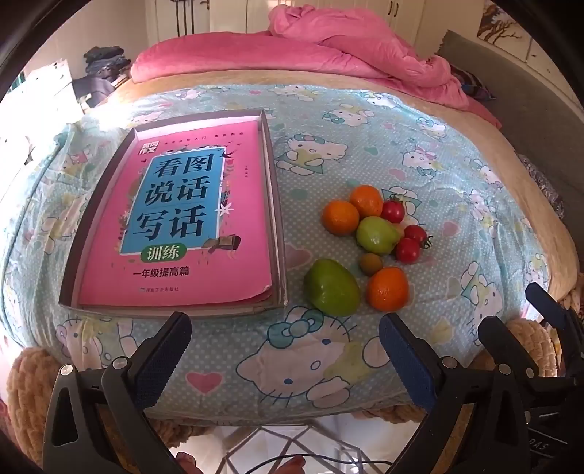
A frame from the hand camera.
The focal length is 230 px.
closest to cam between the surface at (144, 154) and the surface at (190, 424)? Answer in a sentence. Between the surface at (190, 424) and the surface at (144, 154), the nearer to the camera turns out to be the surface at (190, 424).
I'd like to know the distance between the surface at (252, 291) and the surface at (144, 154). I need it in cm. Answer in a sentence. distance from the surface at (252, 291) to the surface at (144, 154) is roughly 27.1 centimetres
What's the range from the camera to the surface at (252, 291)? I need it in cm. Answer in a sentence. The scene depth at the surface at (252, 291) is 17.4 centimetres.
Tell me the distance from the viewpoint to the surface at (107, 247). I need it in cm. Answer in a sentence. Measured from the camera, the surface at (107, 247) is 18.8 centimetres away.
